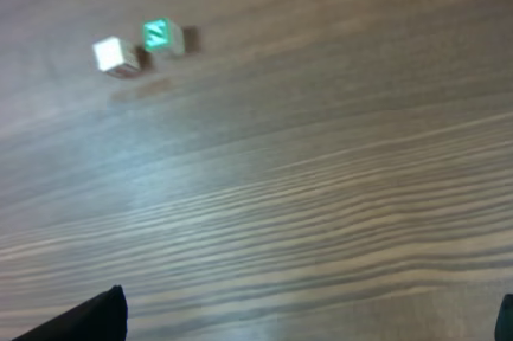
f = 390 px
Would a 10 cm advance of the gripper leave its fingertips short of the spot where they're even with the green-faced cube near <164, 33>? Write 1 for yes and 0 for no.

1

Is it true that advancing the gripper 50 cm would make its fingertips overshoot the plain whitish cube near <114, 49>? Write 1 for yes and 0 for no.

1

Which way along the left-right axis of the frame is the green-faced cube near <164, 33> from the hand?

left

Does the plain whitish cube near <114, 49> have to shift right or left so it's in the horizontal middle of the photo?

right

